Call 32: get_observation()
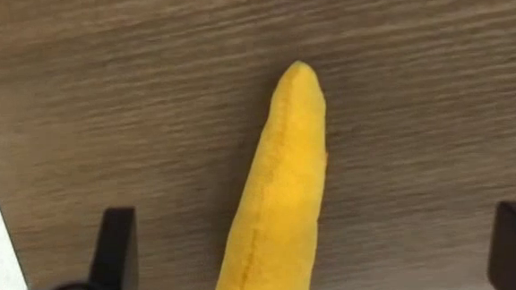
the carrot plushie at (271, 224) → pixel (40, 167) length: 11.0 cm
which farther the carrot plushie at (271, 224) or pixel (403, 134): pixel (403, 134)
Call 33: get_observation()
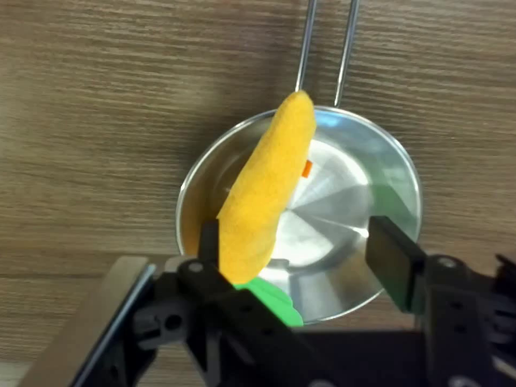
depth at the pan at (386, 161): 21.0 cm
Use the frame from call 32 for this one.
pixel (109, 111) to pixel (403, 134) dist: 11.1 cm
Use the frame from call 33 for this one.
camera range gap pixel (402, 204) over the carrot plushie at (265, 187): 3.6 cm
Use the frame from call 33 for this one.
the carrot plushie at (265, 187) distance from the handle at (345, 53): 8.0 cm
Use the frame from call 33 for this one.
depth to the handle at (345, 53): 19.9 cm
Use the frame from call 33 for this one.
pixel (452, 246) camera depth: 25.5 cm
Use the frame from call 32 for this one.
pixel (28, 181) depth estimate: 26.2 cm
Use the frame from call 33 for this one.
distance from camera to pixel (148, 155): 22.1 cm
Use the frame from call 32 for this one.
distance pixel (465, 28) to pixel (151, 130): 11.9 cm
